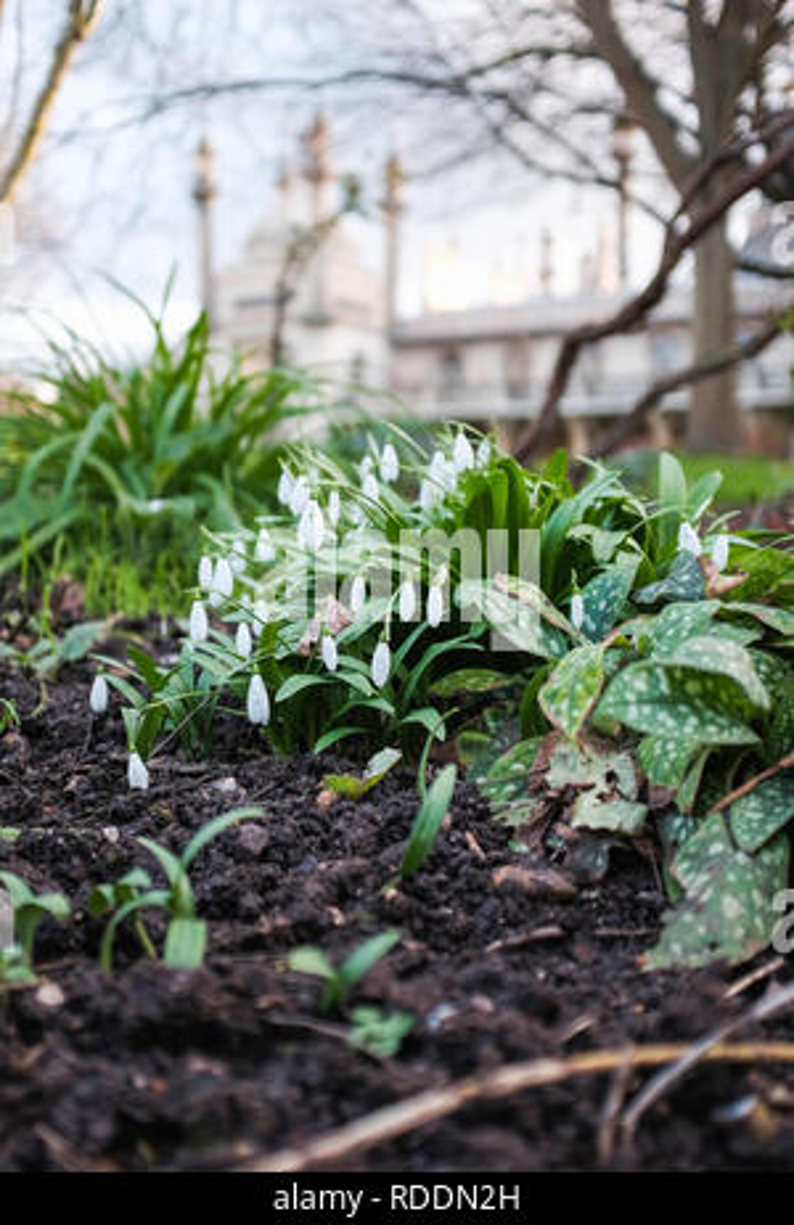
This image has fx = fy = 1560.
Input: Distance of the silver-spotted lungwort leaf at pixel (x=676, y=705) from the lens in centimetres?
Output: 84.4cm
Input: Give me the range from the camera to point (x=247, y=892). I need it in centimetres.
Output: 79.8cm
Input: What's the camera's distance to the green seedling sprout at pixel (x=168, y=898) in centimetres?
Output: 73.7cm
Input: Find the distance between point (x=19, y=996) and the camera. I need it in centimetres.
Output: 71.1cm
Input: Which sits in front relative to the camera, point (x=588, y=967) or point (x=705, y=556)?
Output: point (x=588, y=967)
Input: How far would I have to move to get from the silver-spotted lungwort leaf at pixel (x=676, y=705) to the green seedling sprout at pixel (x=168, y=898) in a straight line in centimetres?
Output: 29.3cm
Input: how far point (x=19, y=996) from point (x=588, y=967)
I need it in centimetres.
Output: 27.3cm
